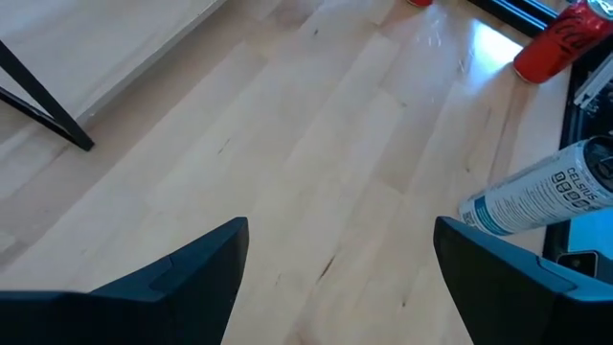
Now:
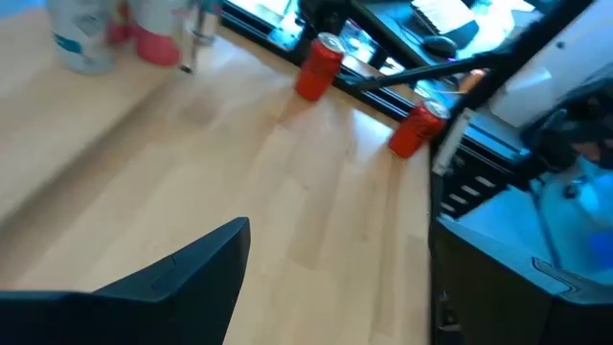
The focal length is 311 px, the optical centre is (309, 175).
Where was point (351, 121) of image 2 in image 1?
[467, 32]
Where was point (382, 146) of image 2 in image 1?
[505, 66]
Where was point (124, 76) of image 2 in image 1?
out of view
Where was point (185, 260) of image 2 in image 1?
on the gripper
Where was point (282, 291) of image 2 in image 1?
[365, 210]
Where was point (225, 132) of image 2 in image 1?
[318, 37]
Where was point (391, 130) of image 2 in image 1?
[519, 47]
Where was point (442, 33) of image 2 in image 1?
out of view
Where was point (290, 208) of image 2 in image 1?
[383, 125]
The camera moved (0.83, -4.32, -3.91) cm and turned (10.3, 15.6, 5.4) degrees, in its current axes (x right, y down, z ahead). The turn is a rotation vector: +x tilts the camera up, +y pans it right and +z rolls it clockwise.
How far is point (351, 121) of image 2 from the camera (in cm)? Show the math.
In image 1: (467, 32)
Lens distortion: small
Without the rotation = (467, 32) rotated by (-10.3, -15.6, -5.4) degrees = (356, 96)
Disparity in y = 96 − 121 = -25 px
Pixels from centre = 96 − 175 = -79 px
Depth = (focal length × move down − pixels from centre × move ahead) ÷ disparity = (311 × (-4.32) − (-79) × (-3.91)) ÷ (-25) = (-1343.52 − 308.89) ÷ (-25) = -1652.41 ÷ (-25) = 66.1 cm
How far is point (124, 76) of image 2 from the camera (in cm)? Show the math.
In image 1: out of view, so can't triangulate
Depth ≈ 42.4 cm
